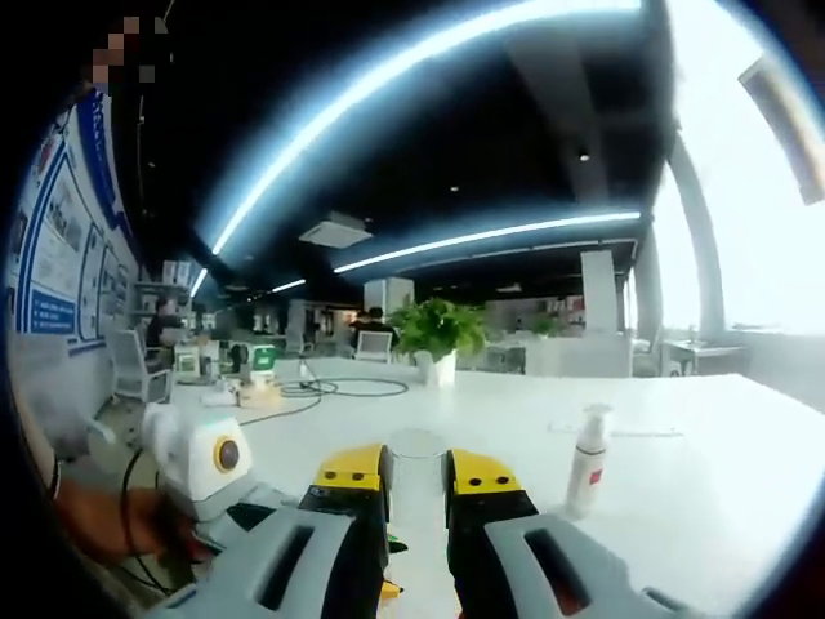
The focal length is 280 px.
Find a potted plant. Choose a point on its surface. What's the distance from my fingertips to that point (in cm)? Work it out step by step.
Where the fingertips would meet: at (445, 430), depth ≈ 12.8 cm
Potted plant: at (435, 339), depth ≈ 89.3 cm
Forward = object depth − fingertip depth = 89.3 − 12.8 = 76.5 cm
Right of the fingertips ≈ 3.0 cm
Down from the fingertips ≈ 1.5 cm
Total distance = √(forward² + right² + down²) = √(76.5² + 3.0² + 1.5²) = 76.6 cm
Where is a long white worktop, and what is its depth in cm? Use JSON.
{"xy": [516, 413], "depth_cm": 59.7}
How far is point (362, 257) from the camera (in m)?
4.662
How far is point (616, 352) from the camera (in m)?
0.939
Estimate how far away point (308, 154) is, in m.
2.227
